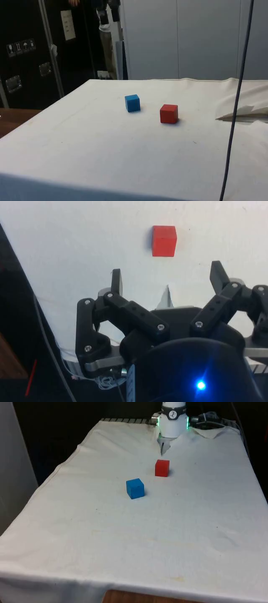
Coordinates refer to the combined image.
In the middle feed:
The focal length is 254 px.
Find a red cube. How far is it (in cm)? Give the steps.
Pixel: (164, 241)
Edges: (163, 256), (164, 225)
Size in pixels = √((164 - 163)² + (256 - 225)²) = 31 px
Real size ≈ 6.7 cm
Distance from the camera = focal length × real size / size in pixels = 254 × 6.7 / 31 = 54.9 cm
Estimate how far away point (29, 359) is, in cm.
116.9
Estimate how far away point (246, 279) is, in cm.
68.7
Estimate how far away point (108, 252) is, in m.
0.624
